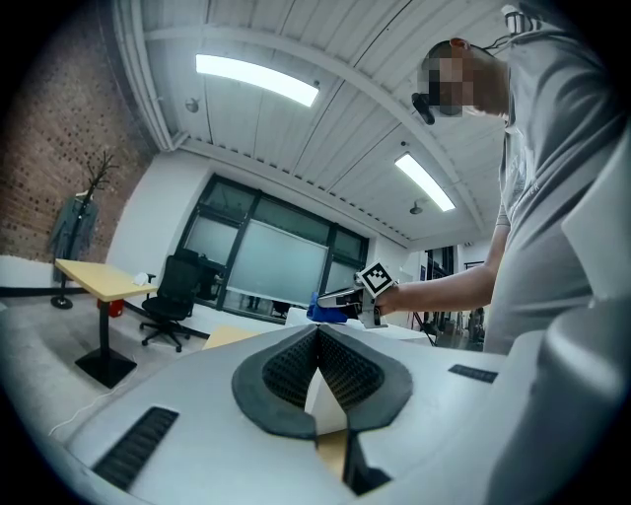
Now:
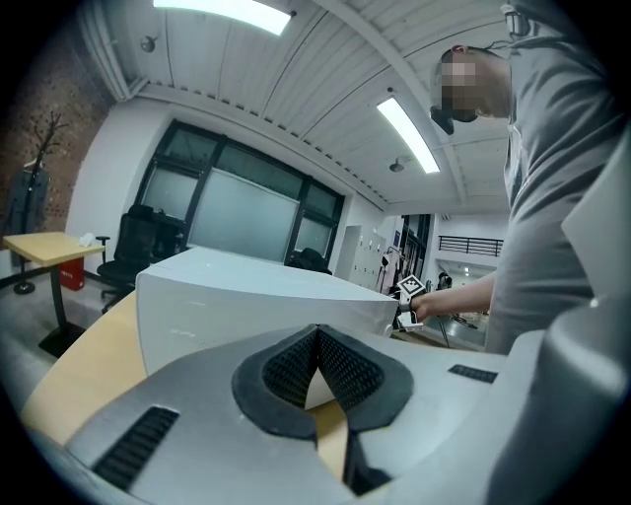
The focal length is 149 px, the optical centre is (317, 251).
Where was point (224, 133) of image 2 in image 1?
[259, 188]
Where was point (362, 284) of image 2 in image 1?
[393, 323]
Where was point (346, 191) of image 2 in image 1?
[370, 234]
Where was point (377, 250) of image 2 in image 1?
hidden
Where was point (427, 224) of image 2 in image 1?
[451, 255]
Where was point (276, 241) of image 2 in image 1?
[308, 283]
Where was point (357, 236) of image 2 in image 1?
hidden
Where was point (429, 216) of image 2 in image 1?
[451, 248]
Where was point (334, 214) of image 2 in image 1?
[361, 256]
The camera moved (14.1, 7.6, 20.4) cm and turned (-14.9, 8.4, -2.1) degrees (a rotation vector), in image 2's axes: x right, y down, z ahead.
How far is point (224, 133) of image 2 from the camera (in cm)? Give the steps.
Same point in image 1: (259, 188)
Lens distortion: too large to triangulate
Estimated depth ~ 181.7 cm
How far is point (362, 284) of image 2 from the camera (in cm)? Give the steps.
Same point in image 1: (393, 323)
Lens distortion: too large to triangulate
Estimated depth ~ 292.5 cm
